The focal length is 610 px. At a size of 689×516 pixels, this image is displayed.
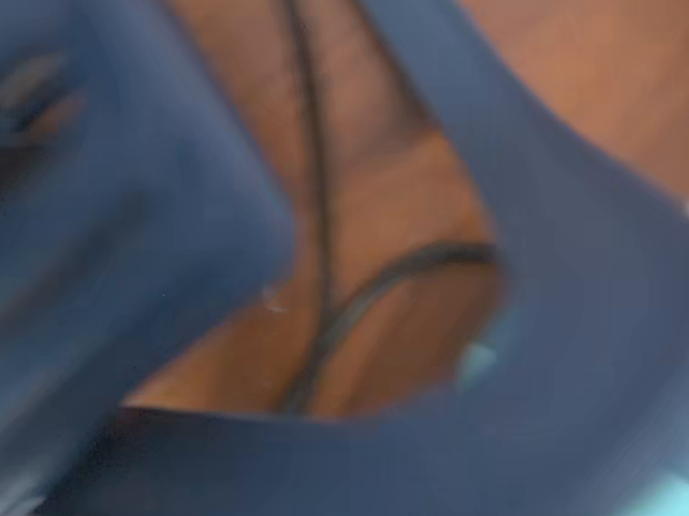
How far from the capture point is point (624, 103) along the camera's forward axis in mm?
107

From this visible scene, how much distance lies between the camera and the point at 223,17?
128 mm

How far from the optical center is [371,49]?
0.393ft

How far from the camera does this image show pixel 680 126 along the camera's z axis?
105 millimetres

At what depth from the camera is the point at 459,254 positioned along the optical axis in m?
0.109

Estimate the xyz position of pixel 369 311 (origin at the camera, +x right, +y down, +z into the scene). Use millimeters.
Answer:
(4, 9, 112)

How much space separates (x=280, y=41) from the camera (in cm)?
12.4

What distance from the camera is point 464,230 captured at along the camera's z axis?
0.362 ft

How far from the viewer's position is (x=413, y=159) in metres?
0.114

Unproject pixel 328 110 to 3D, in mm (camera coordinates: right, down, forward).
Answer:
(-4, -25, 120)

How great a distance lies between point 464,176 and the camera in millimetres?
109
